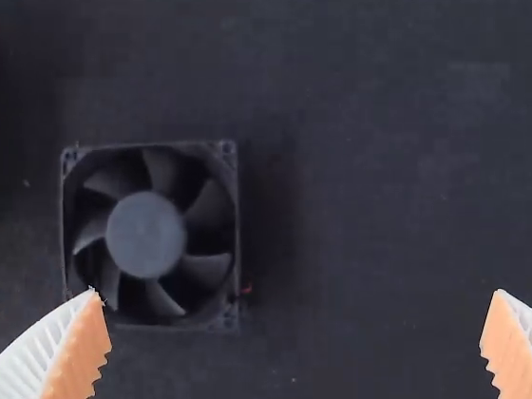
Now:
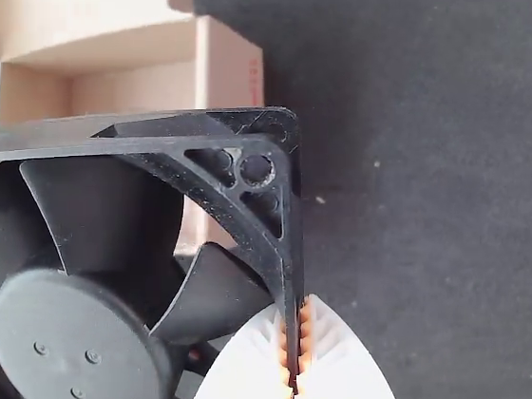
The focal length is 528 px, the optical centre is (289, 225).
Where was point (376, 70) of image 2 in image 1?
[81, 38]
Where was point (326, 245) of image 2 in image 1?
[33, 231]
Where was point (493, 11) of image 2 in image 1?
out of view
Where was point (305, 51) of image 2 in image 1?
[21, 29]
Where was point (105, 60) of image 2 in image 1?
out of view
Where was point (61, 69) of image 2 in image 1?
out of view
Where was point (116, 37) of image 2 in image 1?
out of view
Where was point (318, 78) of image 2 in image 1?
[29, 55]
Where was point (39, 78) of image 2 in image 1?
out of view
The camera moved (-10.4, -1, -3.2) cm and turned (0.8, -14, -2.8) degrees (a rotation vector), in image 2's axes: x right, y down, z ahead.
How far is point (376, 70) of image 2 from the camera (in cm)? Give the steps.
Same point in image 1: (81, 38)
Lens distortion: too large to triangulate
Depth by eye ≈ 31.8 cm
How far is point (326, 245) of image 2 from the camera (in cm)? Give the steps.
Same point in image 1: (33, 231)
Lens distortion: too large to triangulate
Depth by eye ≈ 33.7 cm
